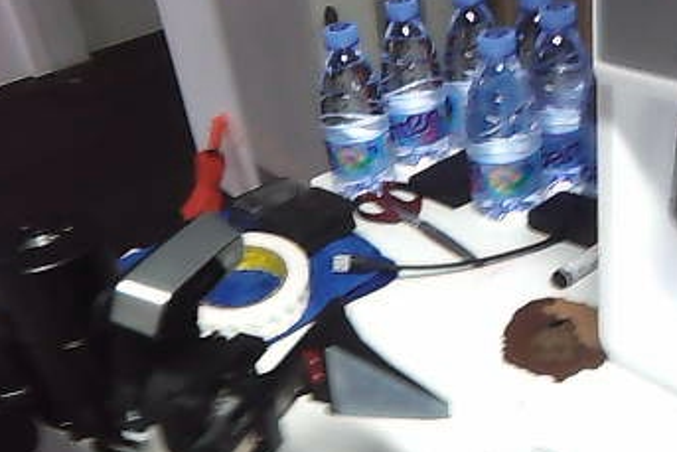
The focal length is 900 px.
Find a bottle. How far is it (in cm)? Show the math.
Location: (504, 133)
Edge pixels: (496, 28), (507, 211)
Span in the image = √((507 - 496)² + (211 - 28)²) = 183 px
Actual span ≈ 16.2 cm
Depth = focal length × actual span / span in the image = 900 × 16.2 / 183 = 79.7 cm
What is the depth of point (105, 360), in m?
0.427
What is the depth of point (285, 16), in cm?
209.9
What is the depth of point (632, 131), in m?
0.544
